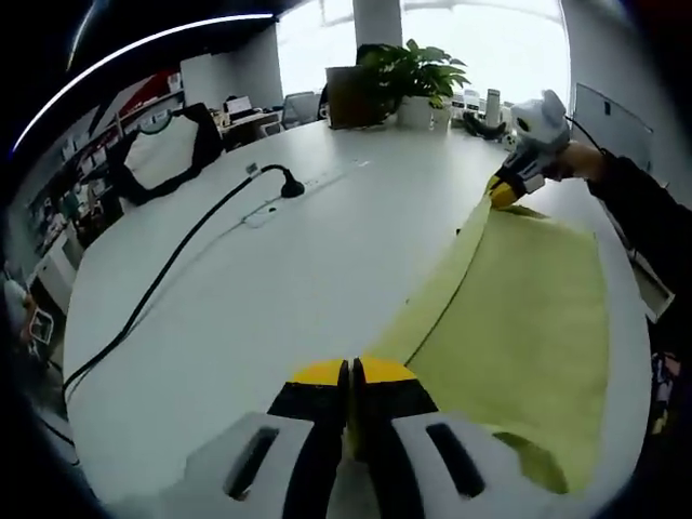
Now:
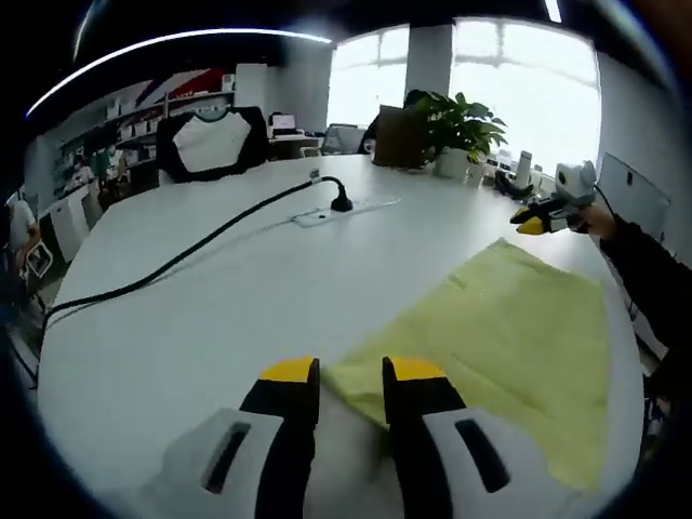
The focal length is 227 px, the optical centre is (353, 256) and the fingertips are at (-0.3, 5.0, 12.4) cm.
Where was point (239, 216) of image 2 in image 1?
[189, 234]
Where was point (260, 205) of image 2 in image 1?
[206, 218]
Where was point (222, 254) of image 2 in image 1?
[185, 278]
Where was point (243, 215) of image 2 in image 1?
[193, 232]
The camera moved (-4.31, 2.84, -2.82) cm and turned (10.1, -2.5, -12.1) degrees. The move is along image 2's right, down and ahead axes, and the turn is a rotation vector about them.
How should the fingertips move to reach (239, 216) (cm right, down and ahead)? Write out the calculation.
Same point in image 1: (189, 234)
Lens distortion: too large to triangulate
Depth ≈ 25.8 cm
Right of the camera ≈ -14.4 cm
Down from the camera ≈ -5.0 cm
Offset = (right, down, depth) - fingertips = (-14.4, -5.0, 25.8) - (-0.3, 5.0, 12.4) = (-14.1, -10.0, 13.4) cm
Would closing now pinch that exact spot? no
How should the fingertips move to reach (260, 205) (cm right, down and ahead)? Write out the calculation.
Same point in image 1: (206, 218)
Lens distortion: too large to triangulate
Depth ≈ 27.8 cm
Right of the camera ≈ -12.4 cm
Down from the camera ≈ -6.7 cm
Offset = (right, down, depth) - fingertips = (-12.4, -6.7, 27.8) - (-0.3, 5.0, 12.4) = (-12.1, -11.7, 15.4) cm
Would closing now pinch that exact spot? no
